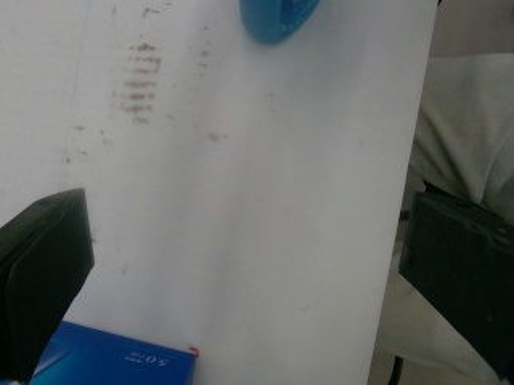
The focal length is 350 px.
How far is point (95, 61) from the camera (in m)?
0.320
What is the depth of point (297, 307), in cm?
29.3
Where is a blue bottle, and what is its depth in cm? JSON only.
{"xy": [273, 18], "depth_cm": 25.2}
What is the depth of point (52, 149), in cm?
32.4
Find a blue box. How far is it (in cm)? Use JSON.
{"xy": [90, 356], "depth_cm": 27.4}
